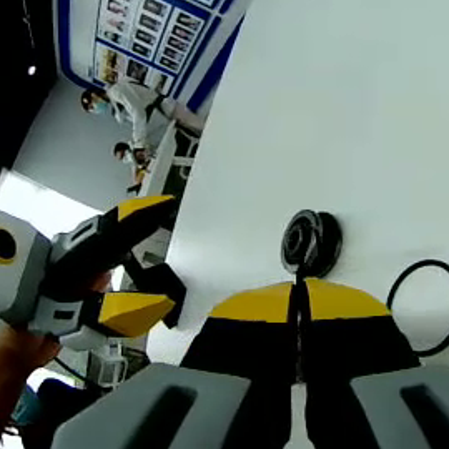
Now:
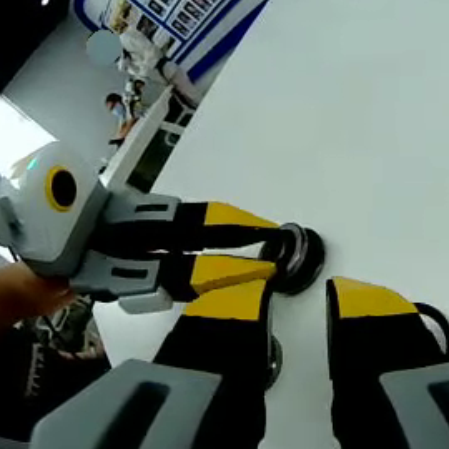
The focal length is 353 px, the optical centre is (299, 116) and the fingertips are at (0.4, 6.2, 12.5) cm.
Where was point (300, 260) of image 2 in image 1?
[316, 246]
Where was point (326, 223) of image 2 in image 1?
[342, 207]
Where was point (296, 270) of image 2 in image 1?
[314, 257]
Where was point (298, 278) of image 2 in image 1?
[317, 265]
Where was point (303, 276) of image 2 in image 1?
[322, 262]
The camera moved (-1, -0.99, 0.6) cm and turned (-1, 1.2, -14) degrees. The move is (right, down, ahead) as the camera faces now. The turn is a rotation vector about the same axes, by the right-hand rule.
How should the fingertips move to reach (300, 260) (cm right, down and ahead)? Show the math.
Same point in image 1: (316, 246)
Lens distortion: too large to triangulate
Estimated depth: about 18.4 cm
Right of the camera: about 0.0 cm
Down from the camera: about 8.0 cm
From the fingertips = (right, down, depth) - fingertips = (0.0, 8.0, 18.4) - (0.4, 6.2, 12.5) = (-0.4, 1.8, 5.9) cm
Between the fingers? no
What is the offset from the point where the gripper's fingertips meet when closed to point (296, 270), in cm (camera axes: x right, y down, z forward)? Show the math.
Same point in image 1: (314, 257)
Lens distortion: too large to triangulate
Estimated depth: about 18.2 cm
Right of the camera: about -0.2 cm
Down from the camera: about 8.5 cm
From the fingertips = (right, down, depth) - fingertips = (-0.2, 8.5, 18.2) - (0.4, 6.2, 12.5) = (-0.6, 2.3, 5.7) cm
Between the fingers? no
